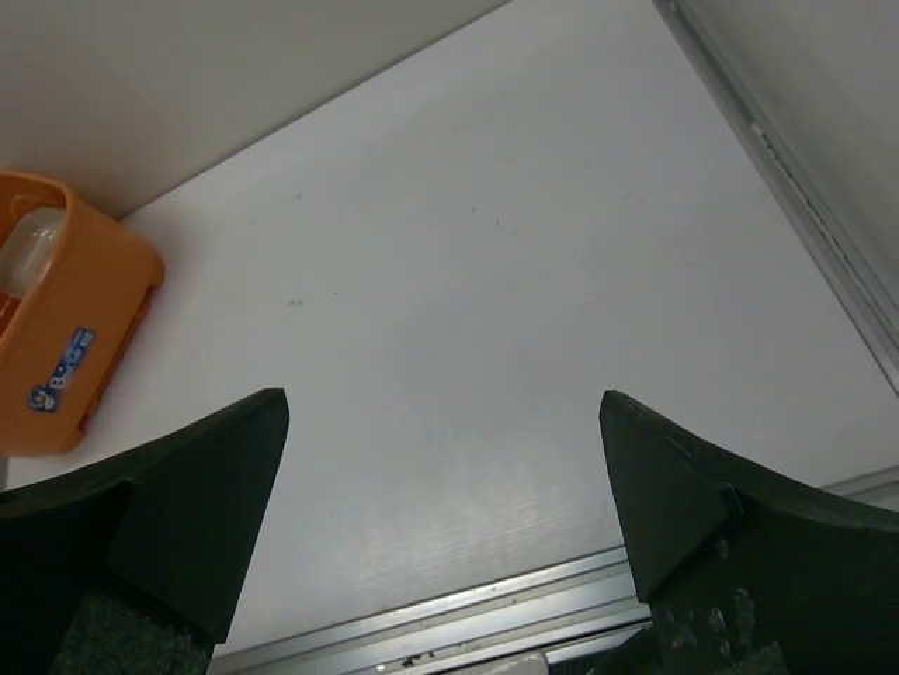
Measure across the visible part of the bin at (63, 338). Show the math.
True size ≈ 33.4 cm
Opposite edges: (82, 198), (82, 438)
Apparent size = 438 − 198 = 240 px
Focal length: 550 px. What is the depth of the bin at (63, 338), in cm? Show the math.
Depth = focal length × true size ÷ apparent size = 550 × 33.4 ÷ 240 = 76.5 cm
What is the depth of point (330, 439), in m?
0.63
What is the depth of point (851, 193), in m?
0.49
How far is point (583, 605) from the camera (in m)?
0.48
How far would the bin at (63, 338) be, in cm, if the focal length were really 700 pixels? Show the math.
Depth = focal length × true size ÷ apparent size = 700 × 33.4 ÷ 240 = 97.4 cm
